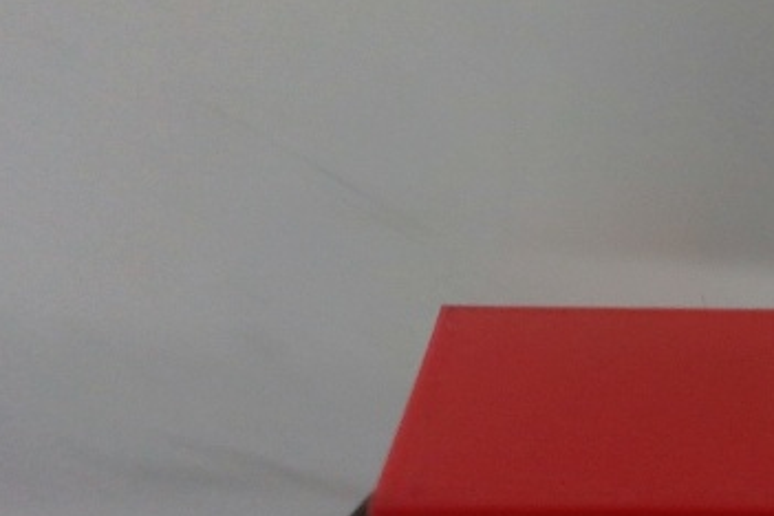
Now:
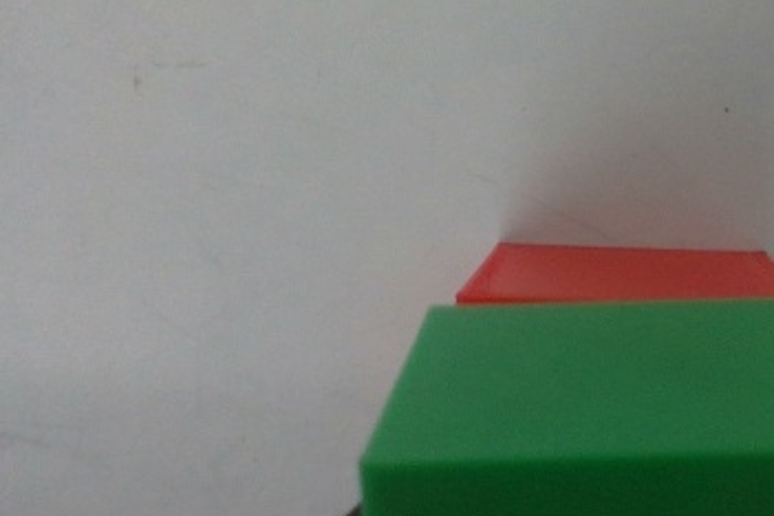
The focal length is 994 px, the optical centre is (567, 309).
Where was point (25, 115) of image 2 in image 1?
out of view
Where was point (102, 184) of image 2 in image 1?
out of view
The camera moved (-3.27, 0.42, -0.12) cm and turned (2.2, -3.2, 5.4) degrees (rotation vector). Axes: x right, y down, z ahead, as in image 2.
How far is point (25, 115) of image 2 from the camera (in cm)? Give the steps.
Match in image 1: out of view, so can't triangulate
Estimated depth ≈ 17.9 cm
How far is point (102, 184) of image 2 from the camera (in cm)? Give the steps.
Match in image 1: out of view, so can't triangulate
Estimated depth ≈ 18.1 cm
